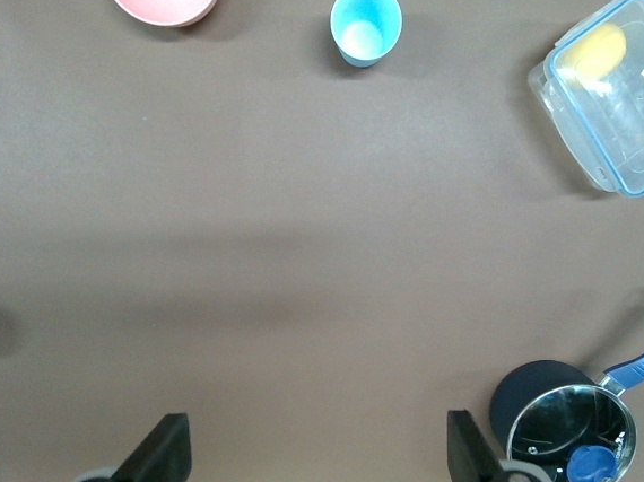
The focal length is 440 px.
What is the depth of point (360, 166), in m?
0.573
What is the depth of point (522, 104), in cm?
56.1
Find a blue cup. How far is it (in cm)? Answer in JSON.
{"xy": [365, 19], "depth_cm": 52.9}
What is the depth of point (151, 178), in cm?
57.1
